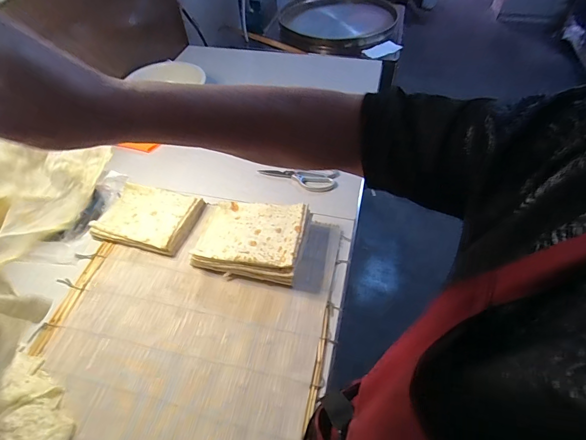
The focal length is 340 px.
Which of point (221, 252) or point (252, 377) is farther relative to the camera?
point (221, 252)

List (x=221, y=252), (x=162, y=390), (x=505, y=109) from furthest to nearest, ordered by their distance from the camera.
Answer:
1. (x=221, y=252)
2. (x=162, y=390)
3. (x=505, y=109)

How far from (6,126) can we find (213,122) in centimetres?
13.3

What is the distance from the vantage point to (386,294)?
1.727m

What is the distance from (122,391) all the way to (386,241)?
1525 mm

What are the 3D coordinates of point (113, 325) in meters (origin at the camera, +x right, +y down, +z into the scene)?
(-0.354, 0.208, 0.677)

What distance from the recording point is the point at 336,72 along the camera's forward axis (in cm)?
153.0

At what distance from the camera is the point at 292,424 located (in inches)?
21.58

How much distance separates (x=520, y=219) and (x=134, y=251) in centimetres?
74.5

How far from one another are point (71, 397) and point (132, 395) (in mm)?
105

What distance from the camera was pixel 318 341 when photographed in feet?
2.083

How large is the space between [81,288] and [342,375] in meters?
1.002

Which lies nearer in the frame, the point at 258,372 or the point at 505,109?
the point at 505,109

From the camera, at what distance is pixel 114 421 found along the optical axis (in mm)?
562

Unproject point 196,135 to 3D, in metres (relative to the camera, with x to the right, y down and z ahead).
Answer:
(-0.079, -0.069, 0.281)

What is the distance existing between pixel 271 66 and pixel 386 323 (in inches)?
49.77

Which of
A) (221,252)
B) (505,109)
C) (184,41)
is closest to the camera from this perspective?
(505,109)

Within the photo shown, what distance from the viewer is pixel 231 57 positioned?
143.8 centimetres

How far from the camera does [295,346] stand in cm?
63.1

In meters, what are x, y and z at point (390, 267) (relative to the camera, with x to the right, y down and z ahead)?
(0.517, 0.253, 1.816)

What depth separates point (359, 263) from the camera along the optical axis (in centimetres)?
182.0

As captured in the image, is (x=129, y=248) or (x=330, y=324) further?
(x=129, y=248)

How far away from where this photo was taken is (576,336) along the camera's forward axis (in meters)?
0.185
